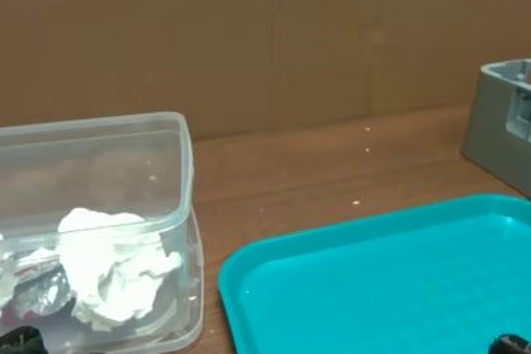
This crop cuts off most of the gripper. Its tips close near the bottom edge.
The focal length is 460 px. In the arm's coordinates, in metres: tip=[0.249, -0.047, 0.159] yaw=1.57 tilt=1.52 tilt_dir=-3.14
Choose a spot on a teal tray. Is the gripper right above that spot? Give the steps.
Teal tray: pixel (373, 302)
Going straight down, the gripper lands: below the image
Gap right in the image ≈ 0.073 m
Gap up in the image ≈ 0.189 m
Image right, in the arm's axes = (cos(yaw), sin(yaw)) = (cos(1.57), sin(1.57)) = (0.001, 1.000)
Image up, in the arm's axes = (-sin(yaw), cos(yaw)) = (-1.000, 0.001)
Move = gap right * image right + gap up * image up = 0.073 * (0.001, 1.000) + 0.189 * (-1.000, 0.001) = (-0.189, 0.073) m
Target = tip + move = (0.249, -0.047) + (-0.189, 0.073) = (0.060, 0.026) m
Length of the move = sqrt((-0.189)^2 + 0.073^2) = 0.203 m
Lined up (within 0.02 m)? 0.203 >= 0.02, so no
